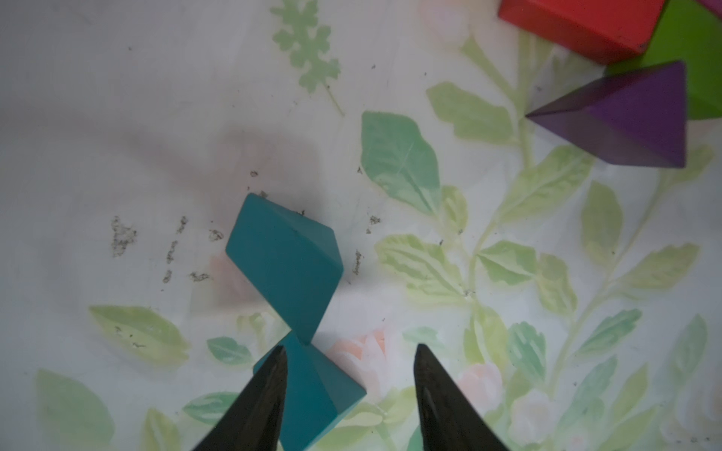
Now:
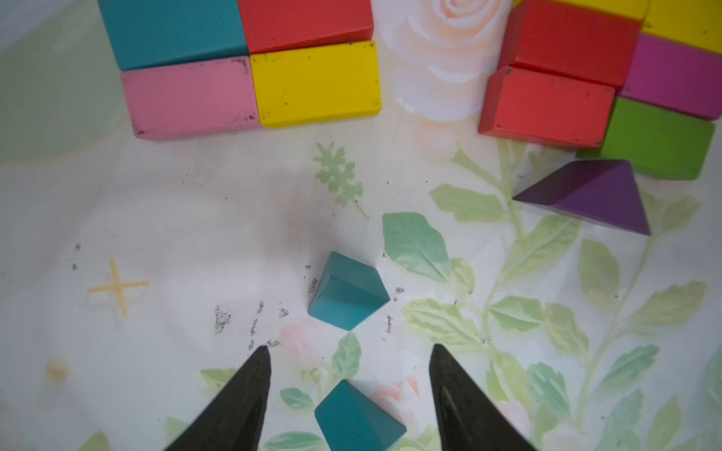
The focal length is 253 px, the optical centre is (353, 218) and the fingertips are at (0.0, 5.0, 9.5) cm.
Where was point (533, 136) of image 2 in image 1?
[571, 25]
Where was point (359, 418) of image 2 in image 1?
[315, 382]
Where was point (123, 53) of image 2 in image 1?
out of view
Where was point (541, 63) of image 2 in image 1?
out of view
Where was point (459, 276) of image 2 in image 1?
[450, 209]
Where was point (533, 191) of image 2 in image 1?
[553, 104]
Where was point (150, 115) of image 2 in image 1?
out of view
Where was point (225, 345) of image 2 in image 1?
[128, 273]
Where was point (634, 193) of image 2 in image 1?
[682, 105]
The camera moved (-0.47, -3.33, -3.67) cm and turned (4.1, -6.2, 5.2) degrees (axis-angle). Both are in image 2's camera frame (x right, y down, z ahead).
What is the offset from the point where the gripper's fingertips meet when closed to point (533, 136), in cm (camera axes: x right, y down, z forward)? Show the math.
In image 1: (571, 25)
Lens distortion: small
Corrected for the turn = (571, 25) rotated by (-4.1, 6.2, -5.2) degrees = (590, 14)
Disparity in y = 14 − 136 = -122 px
Pixels from centre = 14 − 218 = -204 px
Depth = (focal length × move down − pixels from centre × move ahead) ÷ disparity = (253 × (-3.33) − (-204) × (-3.67)) ÷ (-122) = (-842.49 − 748.68) ÷ (-122) = -1591.17 ÷ (-122) = 13.0 cm
Right of the camera ≈ 9.3 cm
Down from the camera ≈ -3.9 cm
From the fingertips = (right, down, depth) − fingertips = (9.3, -3.9, 13.0) − (0.0, 5.0, 9.5) = (9.3, -8.9, 3.5) cm
Between the fingers? no
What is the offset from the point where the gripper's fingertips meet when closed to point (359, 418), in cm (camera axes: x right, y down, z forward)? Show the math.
In image 1: (315, 382)
Lens distortion: small, but non-square pixels can throw off triangulation
Depth ≈ 15.3 cm
Right of the camera ≈ 0.4 cm
Down from the camera ≈ 11.3 cm
From the fingertips = (right, down, depth) − fingertips = (0.4, 11.3, 15.3) − (0.0, 5.0, 9.5) = (0.4, 6.3, 5.8) cm
Between the fingers? no
